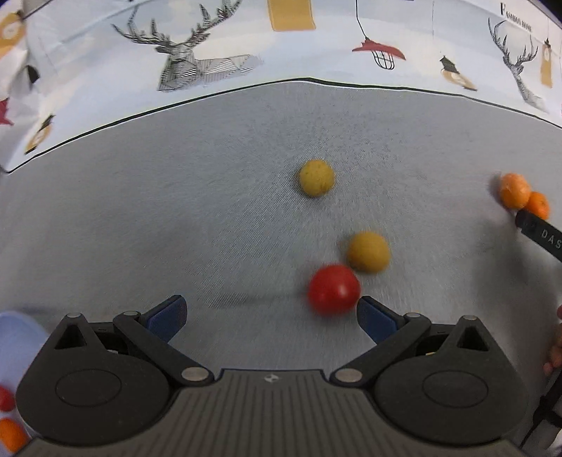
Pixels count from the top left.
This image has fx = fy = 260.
When pixel (402, 179) and pixel (266, 374) are compared by camera distance, the farther is pixel (402, 179).
When pixel (413, 41) and pixel (159, 199) are compared by camera distance, the farther is pixel (413, 41).
Between pixel (138, 265) and pixel (266, 374), the distance is 5.7 inches.
